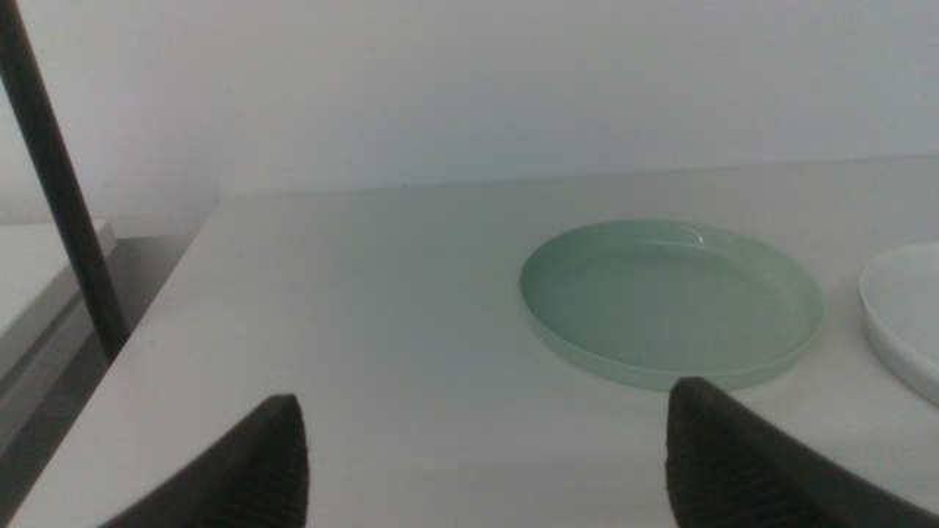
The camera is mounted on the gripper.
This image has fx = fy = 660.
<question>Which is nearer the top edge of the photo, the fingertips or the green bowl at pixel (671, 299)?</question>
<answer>The green bowl at pixel (671, 299) is closer to the top edge than the fingertips.</answer>
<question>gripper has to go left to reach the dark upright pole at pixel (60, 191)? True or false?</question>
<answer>true</answer>
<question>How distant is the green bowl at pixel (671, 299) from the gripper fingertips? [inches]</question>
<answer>About 13.4 in straight-line.</answer>
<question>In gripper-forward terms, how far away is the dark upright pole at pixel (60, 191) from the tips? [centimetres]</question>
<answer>Still 26.5 cm.</answer>
